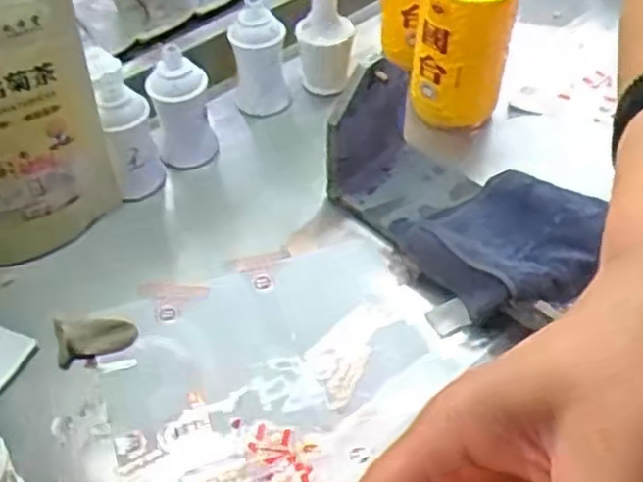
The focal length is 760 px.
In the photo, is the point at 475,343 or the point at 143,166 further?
the point at 143,166

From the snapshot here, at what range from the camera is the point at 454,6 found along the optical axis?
0.66 metres

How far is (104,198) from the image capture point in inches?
27.12

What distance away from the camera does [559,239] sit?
64.2 centimetres

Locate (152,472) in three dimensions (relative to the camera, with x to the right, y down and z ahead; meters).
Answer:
(-0.121, 0.166, 0.548)

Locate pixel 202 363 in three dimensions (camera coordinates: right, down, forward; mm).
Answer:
(-95, 98, 607)

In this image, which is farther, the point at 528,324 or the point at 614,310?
the point at 528,324

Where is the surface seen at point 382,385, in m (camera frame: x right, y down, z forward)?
(0.046, 0.110, 0.588)

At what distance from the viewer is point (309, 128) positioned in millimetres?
790

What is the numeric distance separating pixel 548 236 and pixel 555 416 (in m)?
0.46

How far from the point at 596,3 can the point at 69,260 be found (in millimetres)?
669

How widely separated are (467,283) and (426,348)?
6.4cm

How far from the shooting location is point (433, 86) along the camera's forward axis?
0.74m

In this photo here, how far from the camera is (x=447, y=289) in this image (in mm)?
647

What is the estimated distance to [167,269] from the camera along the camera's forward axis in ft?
2.15

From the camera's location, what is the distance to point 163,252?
67.1 centimetres

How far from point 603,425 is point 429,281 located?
460mm

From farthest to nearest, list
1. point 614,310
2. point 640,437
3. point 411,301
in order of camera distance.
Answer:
point 411,301
point 614,310
point 640,437

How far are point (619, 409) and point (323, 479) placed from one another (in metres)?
0.38

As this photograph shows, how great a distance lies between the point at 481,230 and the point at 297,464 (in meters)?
0.25

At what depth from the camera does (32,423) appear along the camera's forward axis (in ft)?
1.87

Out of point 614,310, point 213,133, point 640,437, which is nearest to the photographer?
point 640,437
